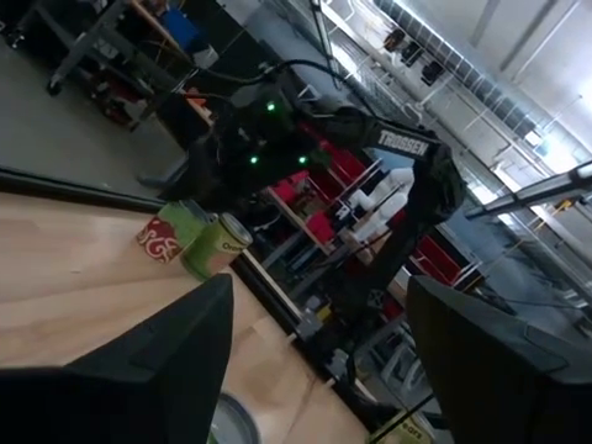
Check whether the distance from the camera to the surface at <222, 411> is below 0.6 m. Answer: Yes.
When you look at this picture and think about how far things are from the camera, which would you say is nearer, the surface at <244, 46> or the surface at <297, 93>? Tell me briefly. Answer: the surface at <297, 93>
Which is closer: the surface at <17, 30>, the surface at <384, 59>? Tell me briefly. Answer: The surface at <17, 30>, I think.
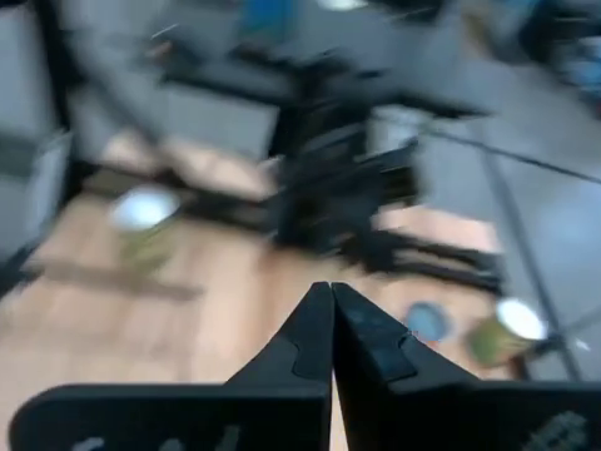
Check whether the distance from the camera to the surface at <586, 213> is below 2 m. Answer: No.
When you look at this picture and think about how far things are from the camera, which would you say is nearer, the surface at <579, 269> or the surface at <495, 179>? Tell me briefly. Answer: the surface at <579, 269>
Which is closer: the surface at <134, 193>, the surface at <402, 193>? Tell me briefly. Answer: The surface at <402, 193>, I think.
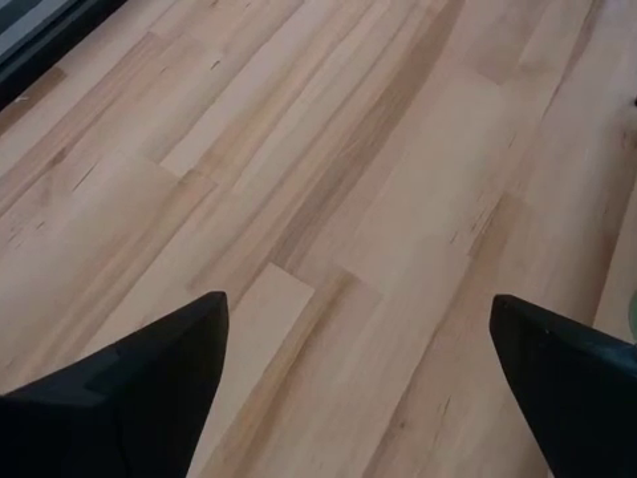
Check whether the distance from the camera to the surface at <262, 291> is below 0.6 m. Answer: Yes.
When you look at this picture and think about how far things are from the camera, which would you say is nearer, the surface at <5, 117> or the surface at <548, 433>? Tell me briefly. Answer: the surface at <548, 433>
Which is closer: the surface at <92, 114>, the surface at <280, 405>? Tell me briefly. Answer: The surface at <280, 405>, I think.
